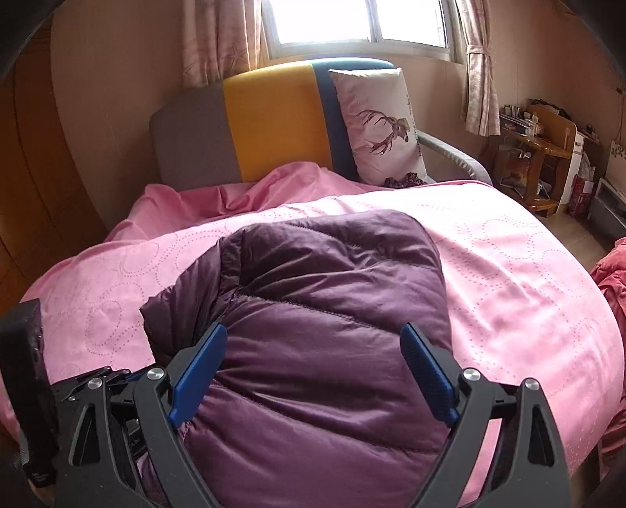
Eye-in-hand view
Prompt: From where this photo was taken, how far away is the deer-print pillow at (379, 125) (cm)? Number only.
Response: 77.1

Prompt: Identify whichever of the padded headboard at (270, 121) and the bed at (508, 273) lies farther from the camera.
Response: padded headboard

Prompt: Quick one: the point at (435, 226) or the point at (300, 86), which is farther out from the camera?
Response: point at (300, 86)

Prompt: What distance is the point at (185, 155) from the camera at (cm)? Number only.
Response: 84.5

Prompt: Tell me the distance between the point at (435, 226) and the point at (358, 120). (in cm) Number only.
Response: 65.0

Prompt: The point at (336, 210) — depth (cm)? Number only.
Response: 40.5

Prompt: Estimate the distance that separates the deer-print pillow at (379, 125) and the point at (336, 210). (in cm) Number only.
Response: 59.6

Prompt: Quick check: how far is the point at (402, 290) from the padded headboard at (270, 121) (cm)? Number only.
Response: 92.1

